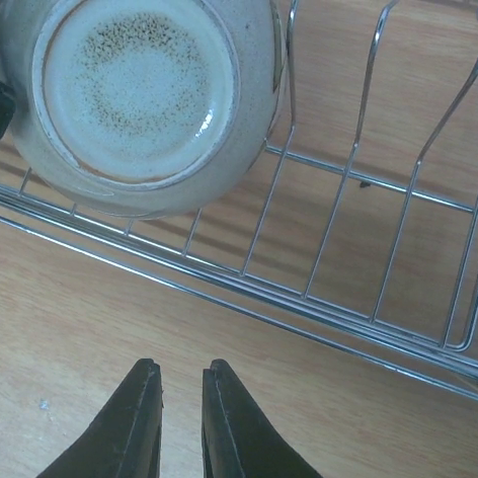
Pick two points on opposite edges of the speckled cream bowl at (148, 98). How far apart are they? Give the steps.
Real span ≈ 7.8 cm
Edge pixels: (17, 109), (275, 109)
Span in the image = 275 − 17 = 258 px
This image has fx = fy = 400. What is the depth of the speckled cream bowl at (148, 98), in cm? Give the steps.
Distance = focal length × real span ÷ span in the image = 400 × 7.8 ÷ 258 = 12.1 cm
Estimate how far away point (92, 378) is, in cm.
20.7
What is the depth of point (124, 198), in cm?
12.6
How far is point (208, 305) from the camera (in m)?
0.208
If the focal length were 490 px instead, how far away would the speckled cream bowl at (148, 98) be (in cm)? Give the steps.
Distance = focal length × real span ÷ span in the image = 490 × 7.8 ÷ 258 = 14.8 cm
